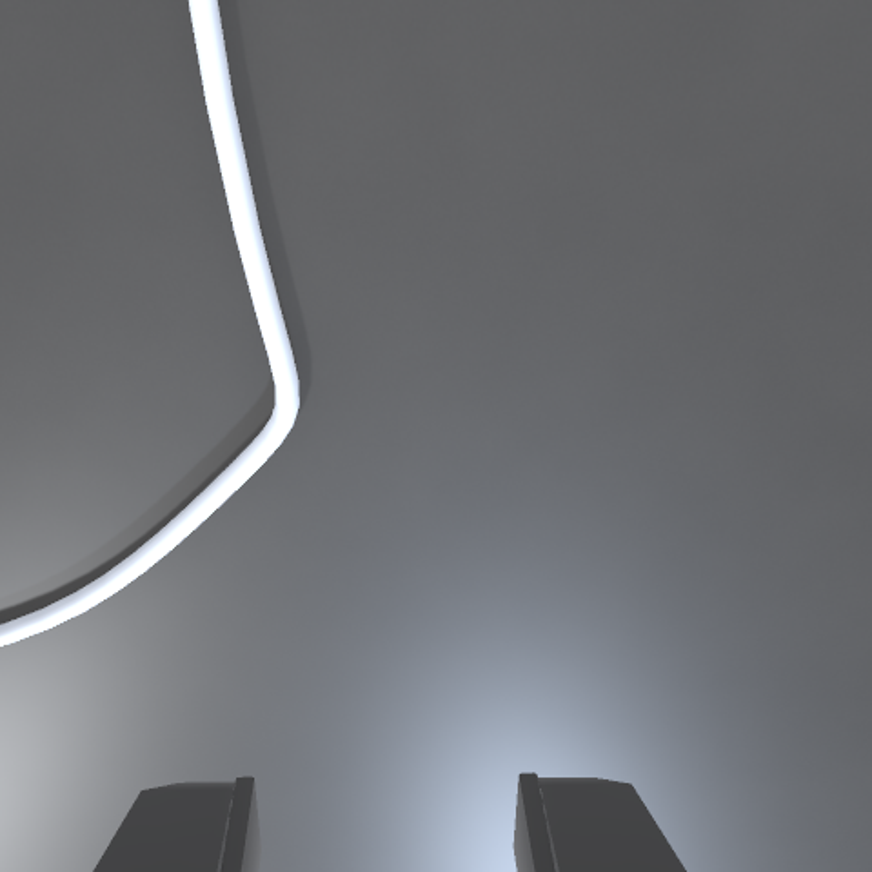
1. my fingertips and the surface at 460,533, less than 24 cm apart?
Yep
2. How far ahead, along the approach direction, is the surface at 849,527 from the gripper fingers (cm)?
11.3
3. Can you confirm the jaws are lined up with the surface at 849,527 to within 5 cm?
Nope
